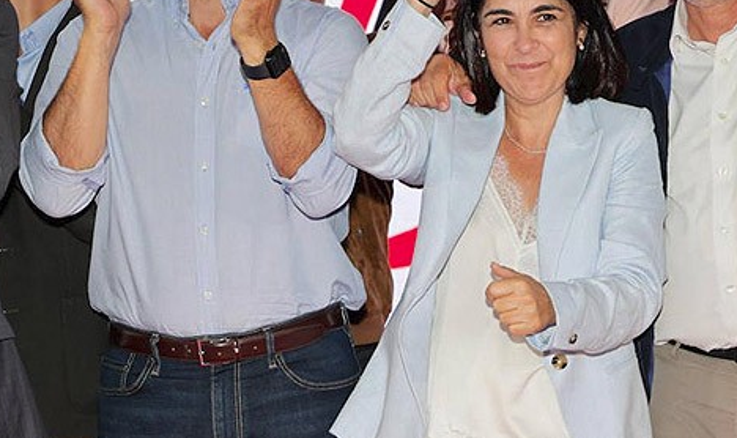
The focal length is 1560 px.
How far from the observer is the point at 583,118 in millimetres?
2859

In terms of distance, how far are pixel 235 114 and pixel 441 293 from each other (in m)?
0.58

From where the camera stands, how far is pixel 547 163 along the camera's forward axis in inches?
111

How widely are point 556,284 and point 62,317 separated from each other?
49.6 inches

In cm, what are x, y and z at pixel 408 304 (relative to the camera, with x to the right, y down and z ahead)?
(7, 15, 280)

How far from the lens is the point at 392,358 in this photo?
9.29ft

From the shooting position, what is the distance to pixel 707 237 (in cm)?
295

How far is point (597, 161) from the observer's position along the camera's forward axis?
9.16 ft

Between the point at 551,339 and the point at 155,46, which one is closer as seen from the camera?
the point at 551,339

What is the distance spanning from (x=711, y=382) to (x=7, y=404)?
1.31 m

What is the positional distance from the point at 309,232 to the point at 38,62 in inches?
31.6

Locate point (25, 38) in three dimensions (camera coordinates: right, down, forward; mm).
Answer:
(-785, -416, 3654)

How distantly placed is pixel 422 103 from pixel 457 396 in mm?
592

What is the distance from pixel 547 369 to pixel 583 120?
18.4 inches

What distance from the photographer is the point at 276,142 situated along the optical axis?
2.93 m

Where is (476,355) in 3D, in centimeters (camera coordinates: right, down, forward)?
(19, 24, 277)

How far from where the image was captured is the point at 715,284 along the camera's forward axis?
9.62ft

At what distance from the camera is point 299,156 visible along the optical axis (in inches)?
116

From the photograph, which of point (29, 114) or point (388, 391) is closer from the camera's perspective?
point (388, 391)

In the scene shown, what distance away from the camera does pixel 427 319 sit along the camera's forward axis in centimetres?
281

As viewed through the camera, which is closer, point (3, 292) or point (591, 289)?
point (591, 289)
